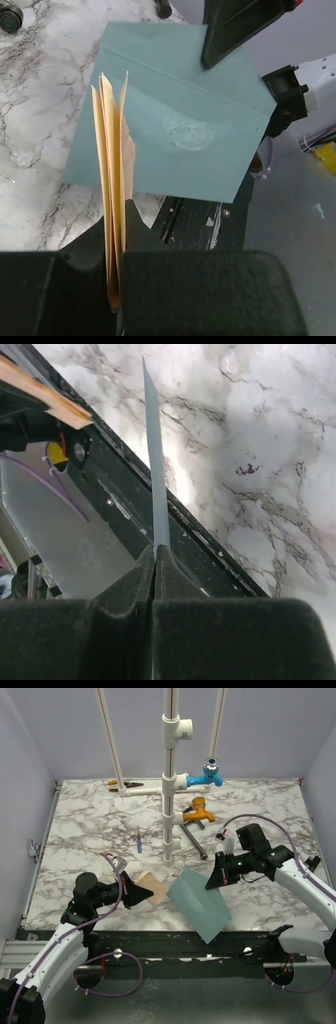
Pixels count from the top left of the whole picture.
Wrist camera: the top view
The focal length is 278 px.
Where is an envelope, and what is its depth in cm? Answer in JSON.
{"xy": [183, 117], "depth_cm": 25.7}
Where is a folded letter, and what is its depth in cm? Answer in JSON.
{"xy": [112, 173], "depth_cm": 8.5}
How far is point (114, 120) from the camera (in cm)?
8.9
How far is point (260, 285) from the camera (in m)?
0.032
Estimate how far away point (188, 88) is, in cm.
24.7
